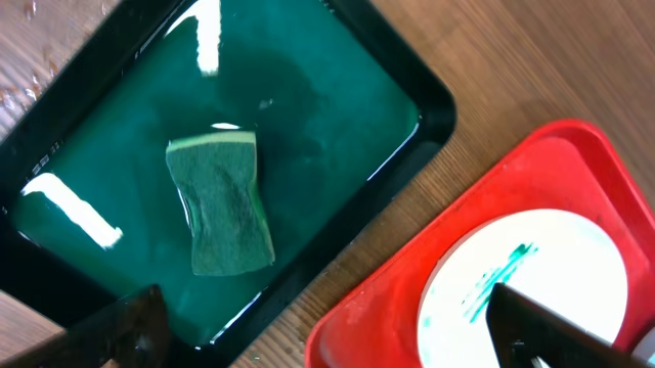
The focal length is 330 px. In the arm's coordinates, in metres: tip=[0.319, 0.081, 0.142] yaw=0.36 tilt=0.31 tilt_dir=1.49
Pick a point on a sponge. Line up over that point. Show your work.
Sponge: pixel (212, 158)
Spot straight below the gripper: (299, 193)
Offset right in the image: about -0.056 m
Offset up in the image: about 0.028 m
Image right, in the arm's axes = (cos(yaw), sin(yaw)) = (cos(0.36), sin(0.36)) = (0.936, 0.352)
Image up, in the arm's axes = (-sin(yaw), cos(yaw)) = (-0.352, 0.936)
Move = offset right * image right + offset up * image up = -0.056 * (0.936, 0.352) + 0.028 * (-0.352, 0.936) = (-0.062, 0.006) m
Goal = tip + move = (0.319, 0.081) + (-0.062, 0.006) = (0.257, 0.087) m
Distance to move = sqrt((-0.062)^2 + 0.006^2) = 0.062 m
Lined up already (within 0.02 m)? 0.062 >= 0.02, so no
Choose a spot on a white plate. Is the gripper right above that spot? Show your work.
White plate: pixel (542, 250)
Spot straight below the gripper: (299, 193)
Offset right in the image: about 0.207 m
Offset up in the image: about -0.054 m
Image right, in the arm's axes = (cos(yaw), sin(yaw)) = (cos(0.36), sin(0.36)) = (0.936, 0.352)
Image up, in the arm's axes = (-sin(yaw), cos(yaw)) = (-0.352, 0.936)
Move = offset right * image right + offset up * image up = 0.207 * (0.936, 0.352) + (-0.054) * (-0.352, 0.936) = (0.213, 0.022) m
Goal = tip + move = (0.319, 0.081) + (0.213, 0.022) = (0.532, 0.103) m
Distance to move = sqrt(0.213^2 + 0.022^2) = 0.214 m
Lined up (within 0.02 m)? 0.214 >= 0.02, so no
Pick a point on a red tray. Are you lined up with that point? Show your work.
Red tray: pixel (563, 173)
Spot straight below the gripper: (299, 193)
Offset right in the image: about 0.219 m
Offset up in the image: about 0.013 m
Image right, in the arm's axes = (cos(yaw), sin(yaw)) = (cos(0.36), sin(0.36)) = (0.936, 0.352)
Image up, in the arm's axes = (-sin(yaw), cos(yaw)) = (-0.352, 0.936)
Move = offset right * image right + offset up * image up = 0.219 * (0.936, 0.352) + 0.013 * (-0.352, 0.936) = (0.200, 0.089) m
Goal = tip + move = (0.319, 0.081) + (0.200, 0.089) = (0.519, 0.170) m
Distance to move = sqrt(0.200^2 + 0.089^2) = 0.219 m
Lined up (within 0.02 m)? 0.219 >= 0.02, so no
